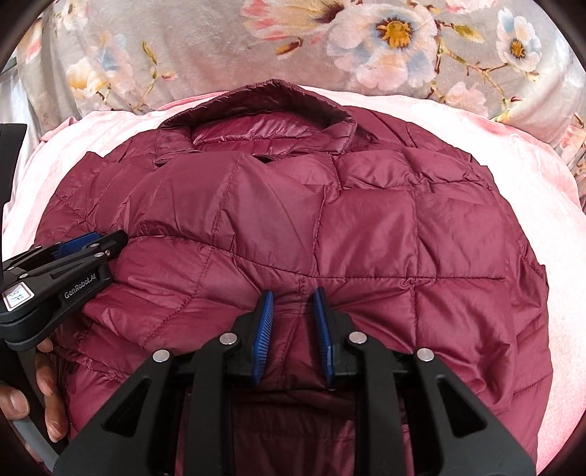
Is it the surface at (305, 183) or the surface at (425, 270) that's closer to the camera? The surface at (425, 270)
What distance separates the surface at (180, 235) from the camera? Approx. 13.4 centimeters
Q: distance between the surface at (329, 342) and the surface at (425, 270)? Approx. 7.0 centimeters
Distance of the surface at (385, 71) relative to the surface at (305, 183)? Approx. 37.5 centimeters
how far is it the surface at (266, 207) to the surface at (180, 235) Approx. 6.0 centimeters
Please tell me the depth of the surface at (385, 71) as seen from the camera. Approx. 32.1 centimeters
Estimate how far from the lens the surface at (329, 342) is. Approx. 7.5 centimeters
